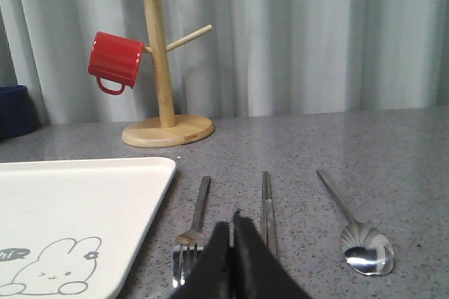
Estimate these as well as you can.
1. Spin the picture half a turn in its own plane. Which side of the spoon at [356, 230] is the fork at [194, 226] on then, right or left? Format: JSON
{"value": "right"}
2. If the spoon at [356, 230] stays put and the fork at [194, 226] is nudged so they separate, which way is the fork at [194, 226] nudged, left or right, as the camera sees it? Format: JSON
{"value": "left"}
